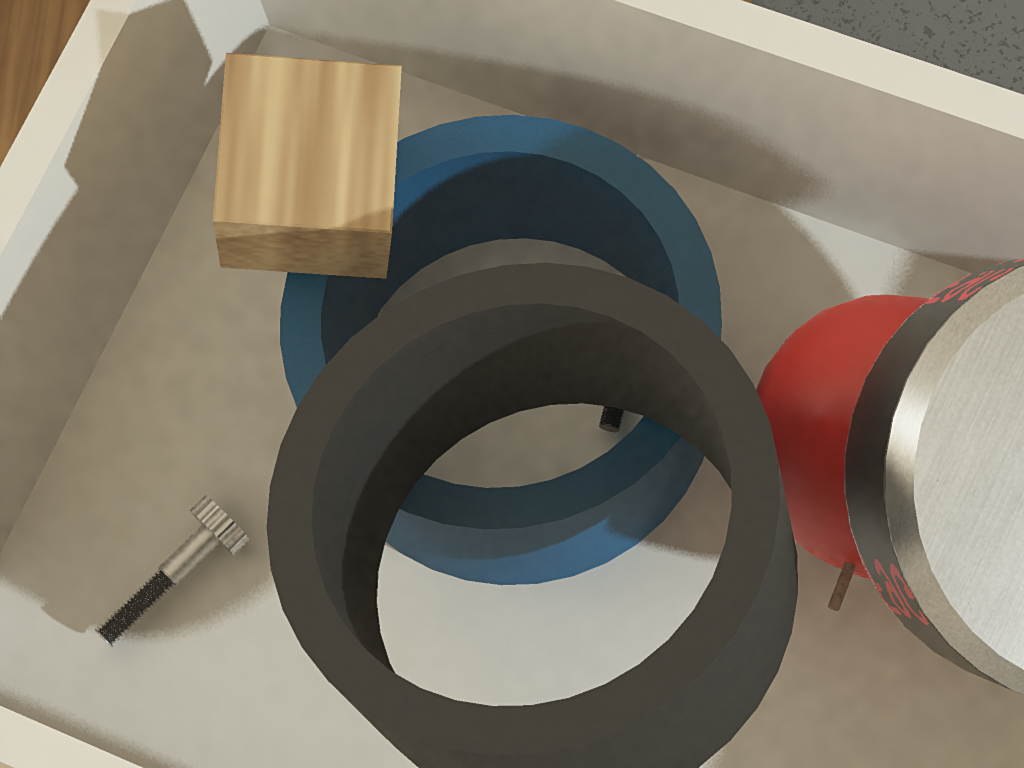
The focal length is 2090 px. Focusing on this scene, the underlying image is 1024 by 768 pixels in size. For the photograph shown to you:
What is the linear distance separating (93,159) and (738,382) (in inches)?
6.36

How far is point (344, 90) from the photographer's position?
0.42 meters

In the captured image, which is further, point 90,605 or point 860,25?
point 860,25

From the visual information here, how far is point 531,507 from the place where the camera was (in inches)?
16.81

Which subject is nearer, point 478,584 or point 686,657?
point 686,657

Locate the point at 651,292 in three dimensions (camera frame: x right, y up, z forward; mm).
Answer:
(26, 17, 383)

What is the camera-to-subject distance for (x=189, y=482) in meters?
0.48

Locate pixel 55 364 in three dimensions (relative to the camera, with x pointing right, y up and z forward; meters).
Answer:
(-0.103, 0.004, 0.473)

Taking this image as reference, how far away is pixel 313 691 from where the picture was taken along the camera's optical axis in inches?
18.37

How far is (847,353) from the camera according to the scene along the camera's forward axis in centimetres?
42.1

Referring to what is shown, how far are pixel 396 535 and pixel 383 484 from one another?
4.5 centimetres

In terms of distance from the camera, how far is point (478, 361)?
1.332 feet

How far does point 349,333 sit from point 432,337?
9.0 cm

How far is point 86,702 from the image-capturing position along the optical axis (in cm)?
46.9

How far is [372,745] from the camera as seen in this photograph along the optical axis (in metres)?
0.46

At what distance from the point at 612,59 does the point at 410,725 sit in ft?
0.56

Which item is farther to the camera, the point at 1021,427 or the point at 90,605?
the point at 90,605

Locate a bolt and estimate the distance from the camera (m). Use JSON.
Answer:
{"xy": [178, 565], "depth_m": 0.468}
